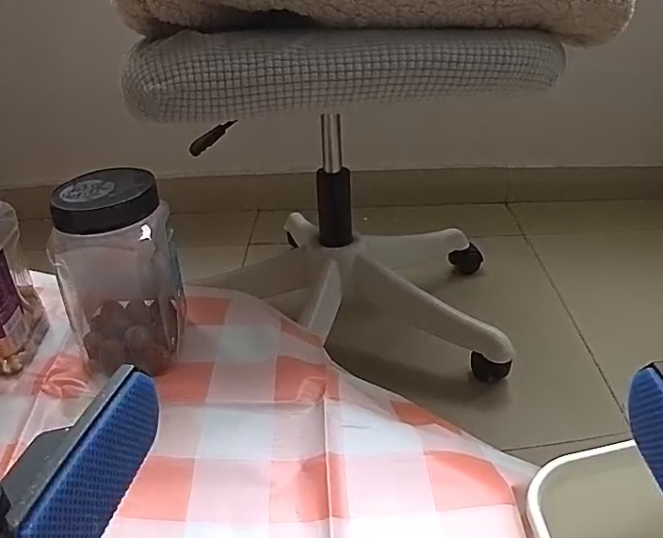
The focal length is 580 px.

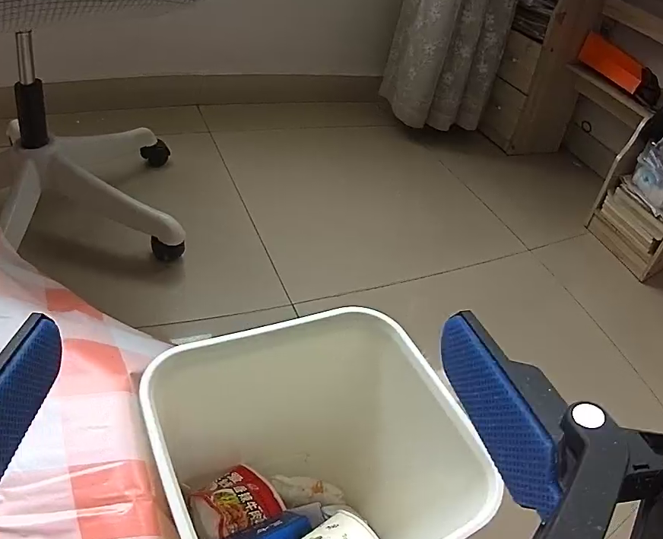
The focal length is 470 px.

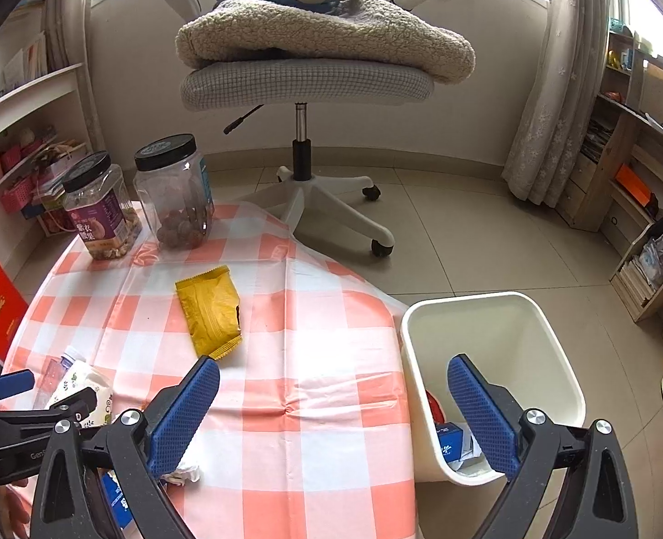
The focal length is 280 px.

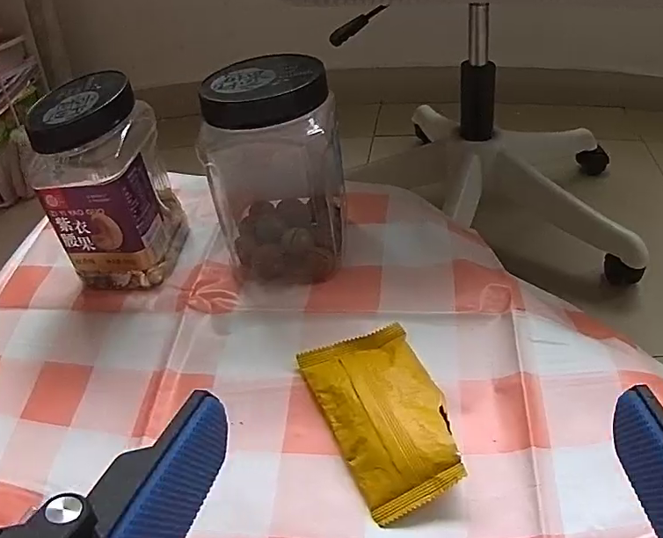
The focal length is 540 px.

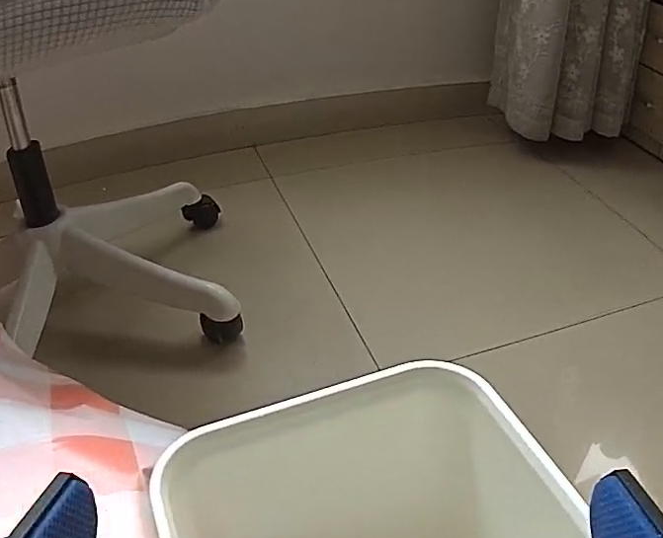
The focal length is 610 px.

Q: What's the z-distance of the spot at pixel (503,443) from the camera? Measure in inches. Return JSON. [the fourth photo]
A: {"result_in": 11.9}
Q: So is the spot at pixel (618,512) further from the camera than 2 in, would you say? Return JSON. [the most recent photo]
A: {"result": true}
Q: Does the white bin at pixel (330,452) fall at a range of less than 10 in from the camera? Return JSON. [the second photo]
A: {"result": false}
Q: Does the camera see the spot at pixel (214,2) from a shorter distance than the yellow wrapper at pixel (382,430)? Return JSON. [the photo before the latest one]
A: {"result": false}
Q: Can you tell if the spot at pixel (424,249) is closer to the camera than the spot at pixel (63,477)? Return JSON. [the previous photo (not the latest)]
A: {"result": false}
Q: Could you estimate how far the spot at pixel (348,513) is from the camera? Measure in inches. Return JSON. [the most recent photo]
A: {"result_in": 16.9}
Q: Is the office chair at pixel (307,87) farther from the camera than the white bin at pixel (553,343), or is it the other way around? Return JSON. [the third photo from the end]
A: {"result": "office chair"}
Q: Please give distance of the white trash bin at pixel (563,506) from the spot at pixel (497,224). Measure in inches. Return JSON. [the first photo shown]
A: {"result_in": 37.6}
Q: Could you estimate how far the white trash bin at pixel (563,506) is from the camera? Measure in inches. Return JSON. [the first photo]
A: {"result_in": 14.9}
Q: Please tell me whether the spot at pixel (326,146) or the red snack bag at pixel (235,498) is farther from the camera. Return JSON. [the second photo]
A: {"result": "spot at pixel (326,146)"}
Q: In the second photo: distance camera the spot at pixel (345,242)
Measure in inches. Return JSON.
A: {"result_in": 36.4}
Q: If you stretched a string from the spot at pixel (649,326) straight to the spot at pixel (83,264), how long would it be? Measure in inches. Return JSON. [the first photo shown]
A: {"result_in": 35.2}
